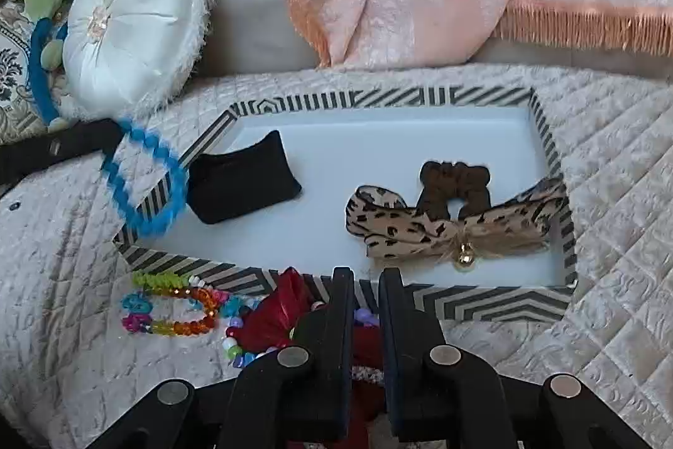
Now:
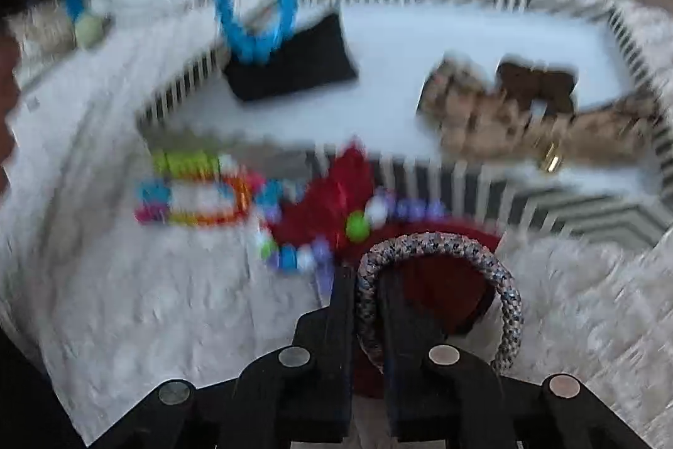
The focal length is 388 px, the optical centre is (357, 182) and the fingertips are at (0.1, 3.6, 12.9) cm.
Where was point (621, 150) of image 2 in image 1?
[530, 236]
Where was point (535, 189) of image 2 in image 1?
[438, 291]
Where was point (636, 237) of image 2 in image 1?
[542, 314]
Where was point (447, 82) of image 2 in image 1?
[364, 205]
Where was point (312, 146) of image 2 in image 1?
[260, 269]
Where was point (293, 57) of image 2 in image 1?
[240, 175]
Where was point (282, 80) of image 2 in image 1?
[234, 198]
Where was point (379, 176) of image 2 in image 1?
[315, 292]
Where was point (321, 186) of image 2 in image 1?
[271, 301]
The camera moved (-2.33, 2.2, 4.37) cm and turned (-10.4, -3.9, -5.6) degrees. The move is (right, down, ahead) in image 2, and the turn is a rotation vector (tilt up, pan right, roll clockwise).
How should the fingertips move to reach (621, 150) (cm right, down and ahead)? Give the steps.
Same point in image 1: (530, 236)
Lens distortion: too large to triangulate
Estimated depth: about 17.5 cm
Right of the camera: about 14.4 cm
Down from the camera: about -1.7 cm
From the fingertips = (right, down, depth) - fingertips = (14.4, -1.7, 17.5) - (0.1, 3.6, 12.9) = (14.3, -5.3, 4.6) cm
Between the fingers? no
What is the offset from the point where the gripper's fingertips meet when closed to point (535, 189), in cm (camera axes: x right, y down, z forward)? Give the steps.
Same point in image 1: (438, 291)
Lens distortion: too large to triangulate
Estimated depth: about 15.2 cm
Right of the camera: about 7.5 cm
Down from the camera: about 0.3 cm
From the fingertips = (right, down, depth) - fingertips = (7.5, 0.3, 15.2) - (0.1, 3.6, 12.9) = (7.4, -3.3, 2.3) cm
Between the fingers? no
